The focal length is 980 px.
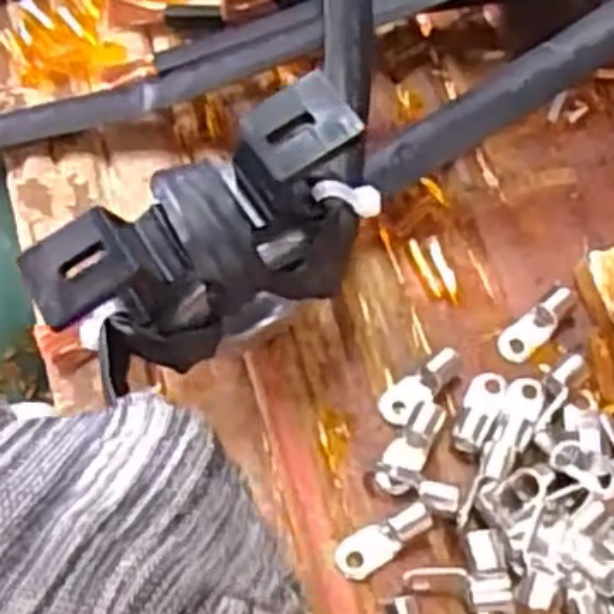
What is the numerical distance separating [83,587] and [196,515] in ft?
0.096

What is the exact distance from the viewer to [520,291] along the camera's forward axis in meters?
0.356

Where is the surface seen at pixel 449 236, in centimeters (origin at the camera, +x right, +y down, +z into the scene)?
(5.4, -2.6, 37.0)

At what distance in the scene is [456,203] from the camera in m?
0.374

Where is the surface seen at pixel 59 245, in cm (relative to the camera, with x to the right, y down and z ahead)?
(-6.7, -1.7, 26.6)

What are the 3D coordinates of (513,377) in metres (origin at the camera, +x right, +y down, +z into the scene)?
(0.071, 0.024, 0.339)

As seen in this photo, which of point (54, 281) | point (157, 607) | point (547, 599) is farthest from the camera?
point (547, 599)

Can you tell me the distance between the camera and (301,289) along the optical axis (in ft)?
0.981

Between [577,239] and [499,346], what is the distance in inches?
2.32

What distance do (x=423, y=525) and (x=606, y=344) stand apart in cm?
9.2

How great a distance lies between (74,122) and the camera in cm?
38.1

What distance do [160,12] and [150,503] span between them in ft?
0.828

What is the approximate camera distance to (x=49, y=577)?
20.3 centimetres

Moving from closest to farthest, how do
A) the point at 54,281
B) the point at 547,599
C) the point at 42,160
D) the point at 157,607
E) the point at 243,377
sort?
the point at 157,607, the point at 54,281, the point at 547,599, the point at 243,377, the point at 42,160

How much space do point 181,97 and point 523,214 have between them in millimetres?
137

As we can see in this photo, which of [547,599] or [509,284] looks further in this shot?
[509,284]

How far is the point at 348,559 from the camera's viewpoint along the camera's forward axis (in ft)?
1.001

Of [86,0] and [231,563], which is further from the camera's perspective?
[86,0]

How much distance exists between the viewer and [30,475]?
22.7cm

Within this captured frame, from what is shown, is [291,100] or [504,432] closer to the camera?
[291,100]

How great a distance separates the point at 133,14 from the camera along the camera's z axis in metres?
0.409

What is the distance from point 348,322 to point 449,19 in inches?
5.85

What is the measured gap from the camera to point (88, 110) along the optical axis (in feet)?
1.245
